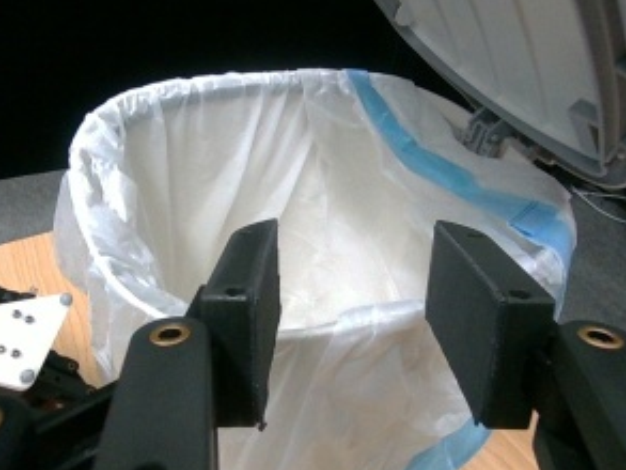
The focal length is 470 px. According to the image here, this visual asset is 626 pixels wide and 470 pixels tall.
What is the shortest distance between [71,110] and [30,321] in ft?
3.702

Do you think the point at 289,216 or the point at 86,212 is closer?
the point at 86,212

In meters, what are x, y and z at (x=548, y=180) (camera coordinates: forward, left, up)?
(0.215, -0.109, 0.025)

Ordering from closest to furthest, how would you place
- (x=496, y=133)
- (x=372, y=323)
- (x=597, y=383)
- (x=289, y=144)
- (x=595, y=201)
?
(x=597, y=383)
(x=372, y=323)
(x=496, y=133)
(x=289, y=144)
(x=595, y=201)

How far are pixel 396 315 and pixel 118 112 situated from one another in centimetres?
17.0

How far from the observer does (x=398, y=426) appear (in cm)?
18.6

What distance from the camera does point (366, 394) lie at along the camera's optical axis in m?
0.161

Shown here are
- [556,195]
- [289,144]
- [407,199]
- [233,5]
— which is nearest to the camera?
[556,195]

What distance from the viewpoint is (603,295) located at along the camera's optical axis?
1400 millimetres

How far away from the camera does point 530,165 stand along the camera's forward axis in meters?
0.227

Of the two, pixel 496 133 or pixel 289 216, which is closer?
pixel 496 133

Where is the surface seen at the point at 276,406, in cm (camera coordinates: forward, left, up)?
(15.0, 1.2, -5.6)

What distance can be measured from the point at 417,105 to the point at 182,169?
0.471 feet

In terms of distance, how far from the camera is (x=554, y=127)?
0.203 meters

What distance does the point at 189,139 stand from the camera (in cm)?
27.2

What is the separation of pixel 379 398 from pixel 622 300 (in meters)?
1.531

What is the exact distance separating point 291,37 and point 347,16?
0.588 ft

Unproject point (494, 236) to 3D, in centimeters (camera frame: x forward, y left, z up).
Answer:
(18.6, -7.3, 0.0)

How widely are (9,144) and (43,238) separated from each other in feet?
2.937

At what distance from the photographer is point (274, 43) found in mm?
1311

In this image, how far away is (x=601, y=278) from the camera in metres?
1.458

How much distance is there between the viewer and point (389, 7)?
262 mm

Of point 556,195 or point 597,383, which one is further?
point 556,195
